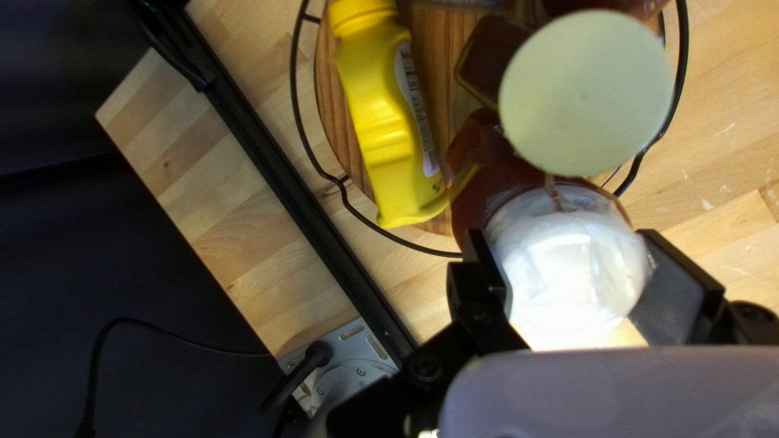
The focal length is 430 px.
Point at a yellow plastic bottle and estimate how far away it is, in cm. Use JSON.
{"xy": [381, 121], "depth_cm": 24.2}
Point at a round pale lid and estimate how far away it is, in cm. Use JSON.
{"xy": [584, 94], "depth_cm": 9.3}
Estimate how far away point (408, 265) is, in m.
0.37
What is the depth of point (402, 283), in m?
0.38
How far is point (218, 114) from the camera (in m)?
0.38
